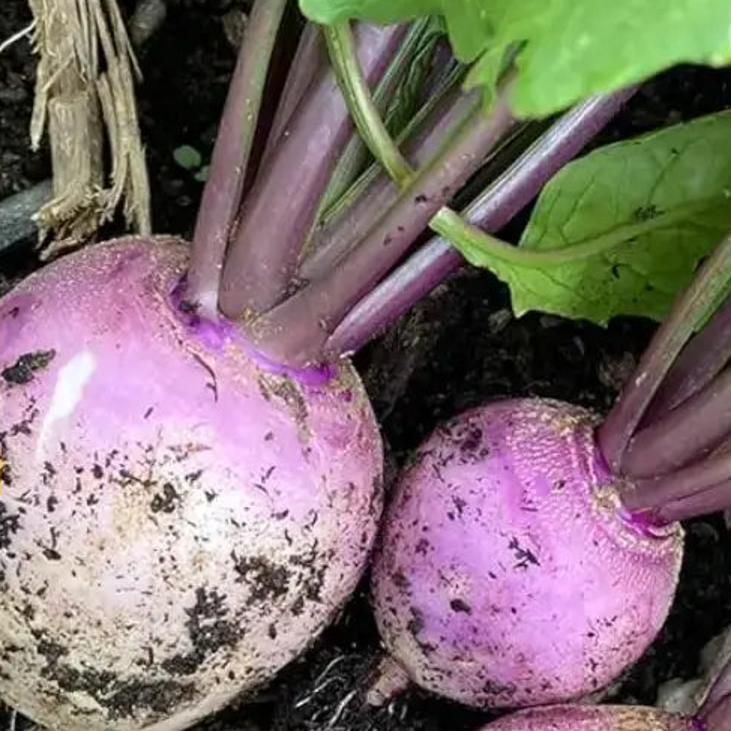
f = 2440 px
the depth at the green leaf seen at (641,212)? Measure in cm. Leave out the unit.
39.9
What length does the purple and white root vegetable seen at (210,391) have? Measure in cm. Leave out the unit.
12.4
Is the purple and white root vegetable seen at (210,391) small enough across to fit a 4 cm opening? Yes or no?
No
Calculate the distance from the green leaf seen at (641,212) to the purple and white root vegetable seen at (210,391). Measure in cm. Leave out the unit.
7.8
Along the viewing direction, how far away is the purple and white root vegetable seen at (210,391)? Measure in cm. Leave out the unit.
37.8
